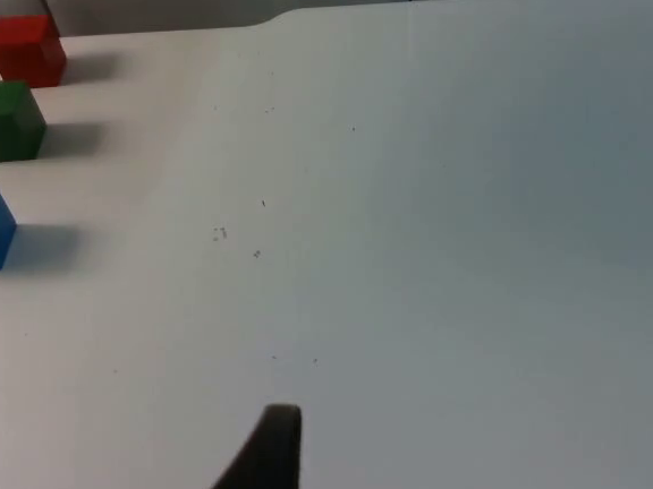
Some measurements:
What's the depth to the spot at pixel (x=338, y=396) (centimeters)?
43 centimeters.
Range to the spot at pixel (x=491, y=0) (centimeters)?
Its depth is about 74 centimeters.
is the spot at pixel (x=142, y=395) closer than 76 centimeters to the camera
yes
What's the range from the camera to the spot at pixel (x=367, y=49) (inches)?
I'd estimate 27 inches.
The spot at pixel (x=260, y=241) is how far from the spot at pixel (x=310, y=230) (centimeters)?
That's roughly 4 centimeters.
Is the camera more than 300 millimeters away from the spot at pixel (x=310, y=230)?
yes
